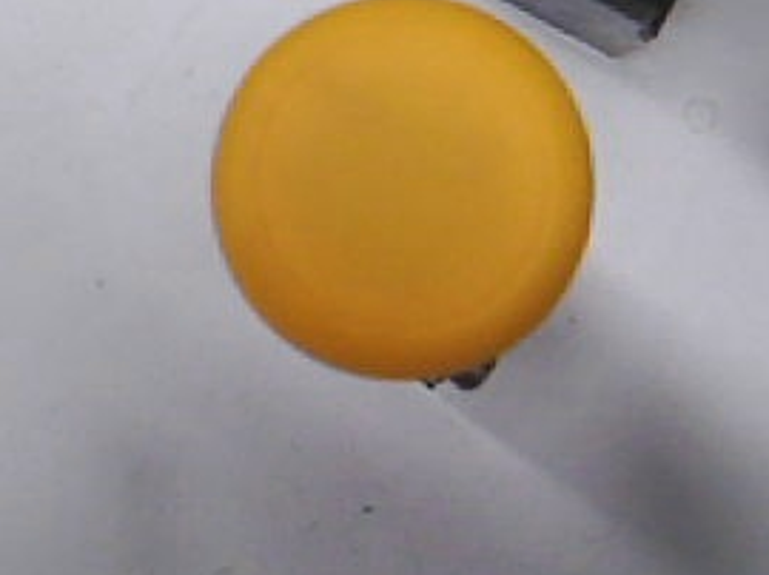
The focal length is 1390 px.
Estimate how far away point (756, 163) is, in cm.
21.1
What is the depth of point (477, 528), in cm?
20.4
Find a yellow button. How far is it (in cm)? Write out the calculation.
Location: (405, 160)
Endpoints: (215, 186), (590, 186)
Span in the image = 590 - 215 = 375 px
Actual span: about 3.7 cm
Depth = focal length * actual span / span in the image = 1390 * 3.7 / 375 = 13.7 cm
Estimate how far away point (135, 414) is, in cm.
20.7
